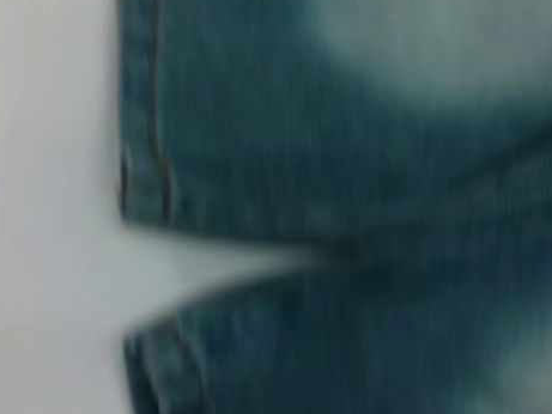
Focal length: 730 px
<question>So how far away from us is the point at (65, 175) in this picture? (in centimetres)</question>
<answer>28.6 cm</answer>
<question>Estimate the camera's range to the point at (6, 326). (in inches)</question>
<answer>10.5 in</answer>
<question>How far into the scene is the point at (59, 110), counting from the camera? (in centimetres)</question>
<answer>29.6 cm</answer>
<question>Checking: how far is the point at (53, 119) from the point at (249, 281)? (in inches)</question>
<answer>4.1 in</answer>
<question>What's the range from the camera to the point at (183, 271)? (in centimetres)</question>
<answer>27.4 cm</answer>
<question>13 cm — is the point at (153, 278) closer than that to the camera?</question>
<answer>no</answer>
